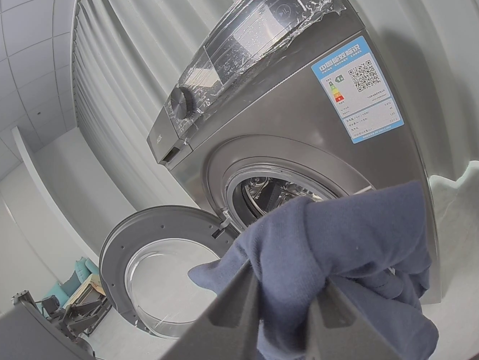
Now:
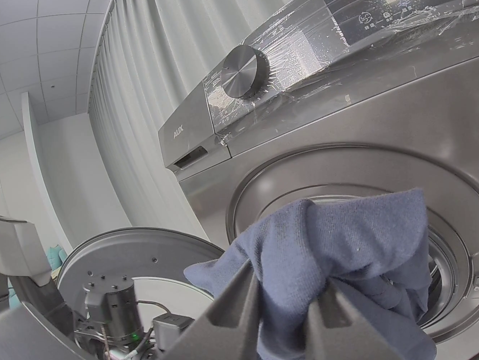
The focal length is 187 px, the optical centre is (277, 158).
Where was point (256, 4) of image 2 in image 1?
[204, 2]
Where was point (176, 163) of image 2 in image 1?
[164, 160]
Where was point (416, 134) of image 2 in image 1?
[273, 125]
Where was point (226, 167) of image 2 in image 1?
[192, 157]
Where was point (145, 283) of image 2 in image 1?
[160, 244]
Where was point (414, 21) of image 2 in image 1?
[249, 63]
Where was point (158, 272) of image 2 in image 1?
[167, 234]
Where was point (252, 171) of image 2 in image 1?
[207, 155]
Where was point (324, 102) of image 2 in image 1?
[224, 115]
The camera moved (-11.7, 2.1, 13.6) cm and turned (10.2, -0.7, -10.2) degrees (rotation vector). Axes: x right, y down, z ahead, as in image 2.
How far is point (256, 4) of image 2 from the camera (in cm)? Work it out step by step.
Match in image 1: (204, 2)
Lens distortion: too large to triangulate
Depth ≈ 65.2 cm
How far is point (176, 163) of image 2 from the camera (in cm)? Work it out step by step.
Match in image 1: (164, 160)
Lens distortion: too large to triangulate
Depth ≈ 34.6 cm
